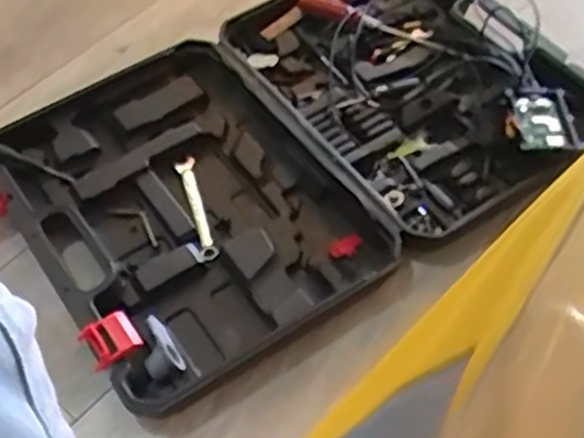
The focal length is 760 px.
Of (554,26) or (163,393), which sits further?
(554,26)

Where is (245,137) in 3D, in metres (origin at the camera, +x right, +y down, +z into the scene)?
(-0.055, -0.096, 0.901)

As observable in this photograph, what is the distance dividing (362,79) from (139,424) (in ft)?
1.639

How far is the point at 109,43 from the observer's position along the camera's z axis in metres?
0.994

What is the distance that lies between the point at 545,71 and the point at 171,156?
0.452 metres

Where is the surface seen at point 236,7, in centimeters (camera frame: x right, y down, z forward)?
(-7.6, -28.7, 103.7)

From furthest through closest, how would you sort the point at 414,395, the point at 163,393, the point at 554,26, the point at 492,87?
the point at 554,26 → the point at 492,87 → the point at 163,393 → the point at 414,395

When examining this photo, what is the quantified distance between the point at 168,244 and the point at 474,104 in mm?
385

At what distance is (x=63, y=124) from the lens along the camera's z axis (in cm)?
89.7

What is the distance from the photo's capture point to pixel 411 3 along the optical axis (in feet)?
3.315

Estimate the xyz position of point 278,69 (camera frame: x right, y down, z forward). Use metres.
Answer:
(-0.018, -0.188, 0.967)

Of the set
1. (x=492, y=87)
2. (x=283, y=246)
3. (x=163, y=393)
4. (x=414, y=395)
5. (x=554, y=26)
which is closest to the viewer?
(x=414, y=395)

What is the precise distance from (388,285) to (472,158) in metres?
0.195

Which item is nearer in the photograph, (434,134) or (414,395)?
(414,395)

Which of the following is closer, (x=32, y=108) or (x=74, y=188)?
(x=74, y=188)

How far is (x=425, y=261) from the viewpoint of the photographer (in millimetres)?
825

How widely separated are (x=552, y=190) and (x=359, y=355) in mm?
506

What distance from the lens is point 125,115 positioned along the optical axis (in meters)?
0.914

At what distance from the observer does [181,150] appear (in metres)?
0.890

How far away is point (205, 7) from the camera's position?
1031mm

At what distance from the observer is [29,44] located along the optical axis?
1009mm

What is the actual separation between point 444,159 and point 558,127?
0.126m

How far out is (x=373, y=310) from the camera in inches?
30.81
